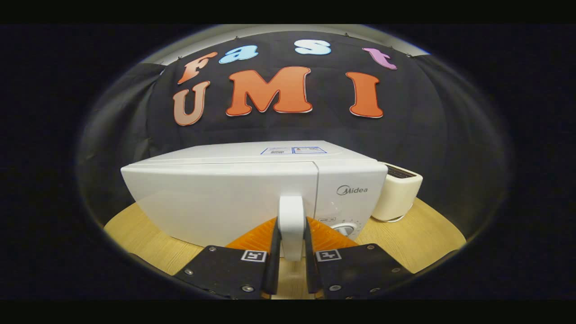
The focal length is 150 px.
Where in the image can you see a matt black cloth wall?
[427, 126]

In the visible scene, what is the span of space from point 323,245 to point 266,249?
3.9cm

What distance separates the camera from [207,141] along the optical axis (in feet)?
2.061

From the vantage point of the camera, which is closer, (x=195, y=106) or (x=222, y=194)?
(x=222, y=194)

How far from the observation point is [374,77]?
1.566ft

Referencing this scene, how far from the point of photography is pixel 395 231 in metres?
0.253

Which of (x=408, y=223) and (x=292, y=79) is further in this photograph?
(x=292, y=79)

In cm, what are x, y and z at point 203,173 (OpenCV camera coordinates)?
(-8.6, 0.7, 12.6)

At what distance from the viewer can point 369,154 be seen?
23.51 inches

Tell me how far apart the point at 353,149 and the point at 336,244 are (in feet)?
1.906

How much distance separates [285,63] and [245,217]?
2.237 feet

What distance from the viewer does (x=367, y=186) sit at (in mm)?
130

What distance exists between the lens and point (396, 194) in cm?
26.2

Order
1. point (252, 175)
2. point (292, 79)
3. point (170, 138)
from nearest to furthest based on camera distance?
point (252, 175)
point (292, 79)
point (170, 138)

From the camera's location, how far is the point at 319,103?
543mm

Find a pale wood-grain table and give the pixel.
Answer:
[144, 233]

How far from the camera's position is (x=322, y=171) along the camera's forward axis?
12.4 cm

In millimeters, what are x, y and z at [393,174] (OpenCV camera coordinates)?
(248, 18, 300)

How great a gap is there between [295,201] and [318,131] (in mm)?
510
